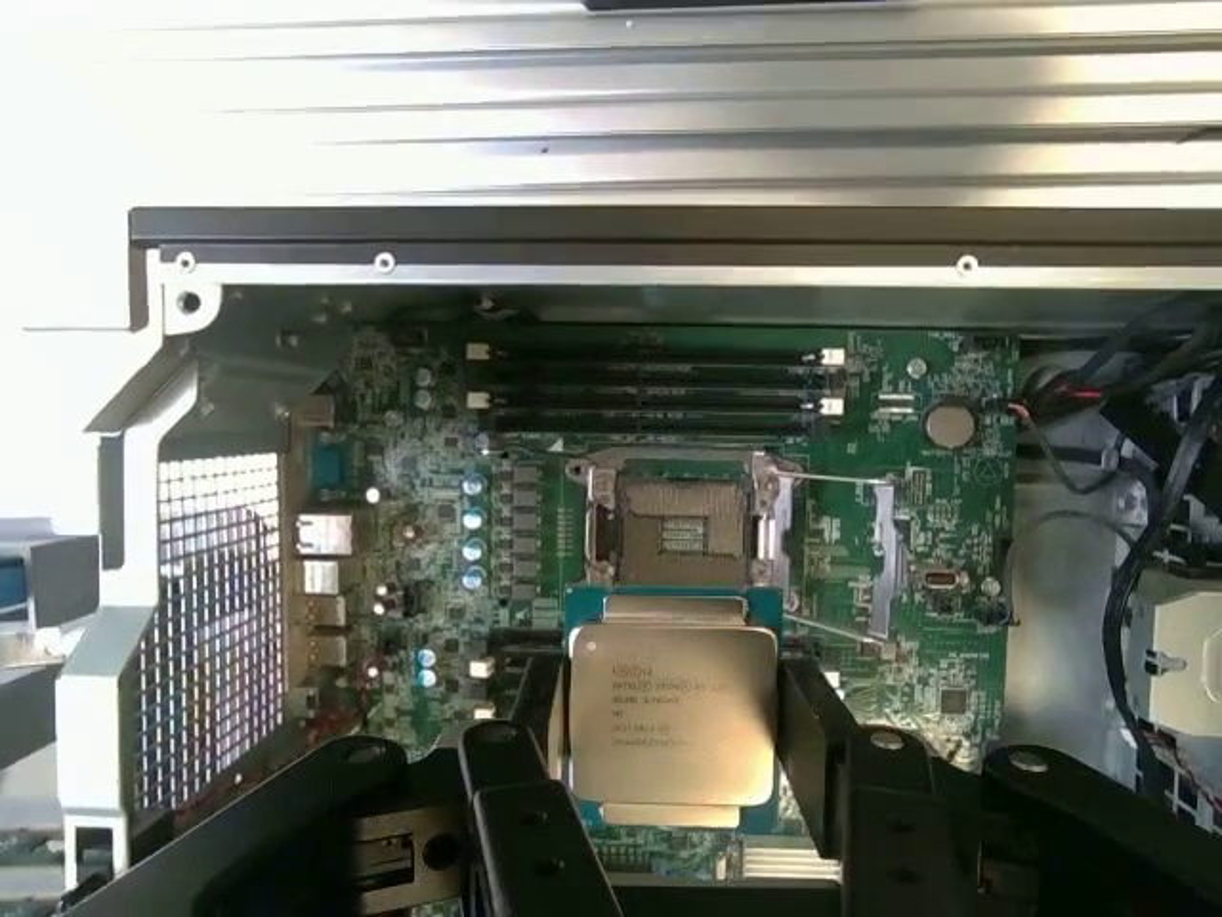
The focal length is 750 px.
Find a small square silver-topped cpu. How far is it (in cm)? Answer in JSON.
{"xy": [673, 705], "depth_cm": 14.0}
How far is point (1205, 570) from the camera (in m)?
0.266
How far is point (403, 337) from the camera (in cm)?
33.4
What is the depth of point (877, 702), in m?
0.333
